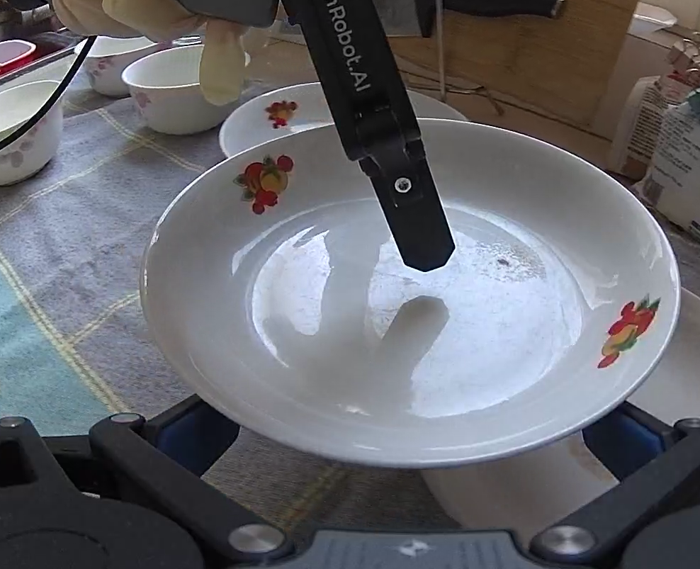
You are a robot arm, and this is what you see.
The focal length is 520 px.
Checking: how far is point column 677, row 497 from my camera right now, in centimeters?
6.3 cm

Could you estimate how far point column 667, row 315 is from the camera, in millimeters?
122 mm

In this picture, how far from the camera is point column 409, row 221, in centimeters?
14.3 cm

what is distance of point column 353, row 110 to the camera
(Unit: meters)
0.127 m

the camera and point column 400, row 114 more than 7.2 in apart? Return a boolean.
false

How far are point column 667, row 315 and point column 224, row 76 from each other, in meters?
0.168 m

